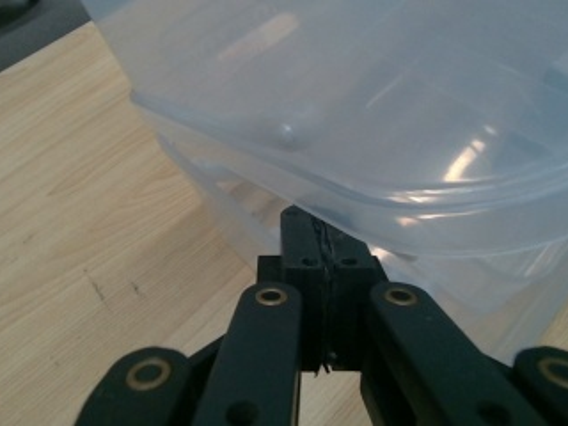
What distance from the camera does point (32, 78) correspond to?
37.2 centimetres

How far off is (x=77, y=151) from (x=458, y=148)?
0.308m

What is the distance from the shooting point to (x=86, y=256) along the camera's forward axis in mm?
270

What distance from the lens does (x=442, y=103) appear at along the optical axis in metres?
0.316

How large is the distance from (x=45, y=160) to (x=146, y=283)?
155 mm

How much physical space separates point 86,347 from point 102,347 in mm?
11

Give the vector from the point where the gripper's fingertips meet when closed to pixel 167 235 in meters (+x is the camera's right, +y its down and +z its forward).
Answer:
(-0.090, 0.009, 0.161)

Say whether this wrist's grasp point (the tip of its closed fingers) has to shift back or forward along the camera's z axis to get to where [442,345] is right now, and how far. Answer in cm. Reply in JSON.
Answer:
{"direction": "back", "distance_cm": 5.4}

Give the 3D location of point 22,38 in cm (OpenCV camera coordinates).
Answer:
(-100.0, -66.7, 142.5)

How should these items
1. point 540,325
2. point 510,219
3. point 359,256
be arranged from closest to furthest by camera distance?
point 359,256, point 540,325, point 510,219

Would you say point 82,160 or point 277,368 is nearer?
point 277,368

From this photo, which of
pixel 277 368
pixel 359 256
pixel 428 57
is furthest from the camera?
pixel 428 57

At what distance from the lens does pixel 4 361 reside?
0.237 meters

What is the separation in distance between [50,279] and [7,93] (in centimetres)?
22.1

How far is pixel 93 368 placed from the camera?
23.1cm

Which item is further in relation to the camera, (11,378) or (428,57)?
(428,57)

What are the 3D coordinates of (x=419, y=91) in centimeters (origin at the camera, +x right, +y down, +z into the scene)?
(11.3, -10.2, 32.5)

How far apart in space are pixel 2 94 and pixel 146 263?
0.833 ft

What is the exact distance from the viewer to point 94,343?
23.9 cm

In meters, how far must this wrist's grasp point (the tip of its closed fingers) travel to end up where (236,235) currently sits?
0.162

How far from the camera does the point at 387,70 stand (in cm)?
34.2

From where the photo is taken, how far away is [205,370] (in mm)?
65

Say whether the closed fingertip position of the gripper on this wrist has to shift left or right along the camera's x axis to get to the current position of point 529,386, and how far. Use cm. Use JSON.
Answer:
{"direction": "right", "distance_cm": 2.9}

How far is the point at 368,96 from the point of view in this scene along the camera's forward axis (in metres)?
0.328

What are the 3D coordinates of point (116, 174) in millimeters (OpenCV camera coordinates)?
(-135, -31, 305)

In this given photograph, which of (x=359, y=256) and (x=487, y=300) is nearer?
(x=359, y=256)

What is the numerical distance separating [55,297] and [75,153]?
127mm
